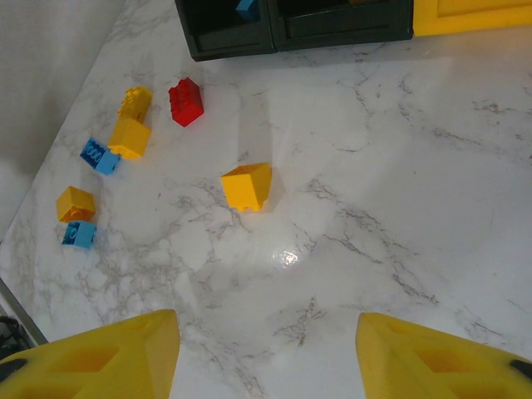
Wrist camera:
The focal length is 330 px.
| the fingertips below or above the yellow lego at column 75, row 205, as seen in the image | below |
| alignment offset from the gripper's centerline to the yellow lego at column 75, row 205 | left: 24.3 centimetres / down: 10.2 centimetres |
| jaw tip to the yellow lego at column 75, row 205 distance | 39.8 centimetres |
